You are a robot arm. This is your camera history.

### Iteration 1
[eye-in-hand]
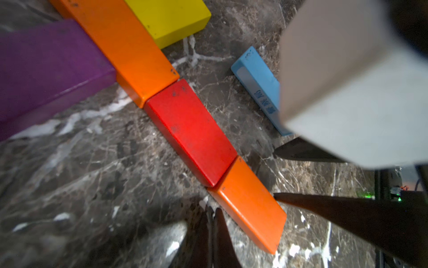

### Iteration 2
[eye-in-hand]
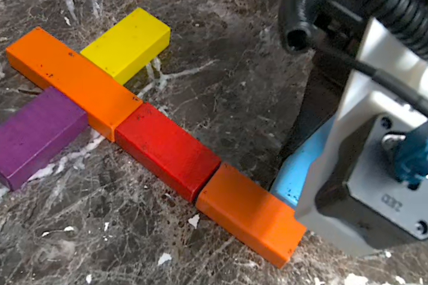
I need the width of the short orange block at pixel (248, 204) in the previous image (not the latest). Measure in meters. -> 0.032 m
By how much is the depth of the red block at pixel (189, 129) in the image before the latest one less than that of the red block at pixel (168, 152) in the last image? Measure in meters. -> 0.150 m
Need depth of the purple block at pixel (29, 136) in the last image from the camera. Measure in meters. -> 0.230 m
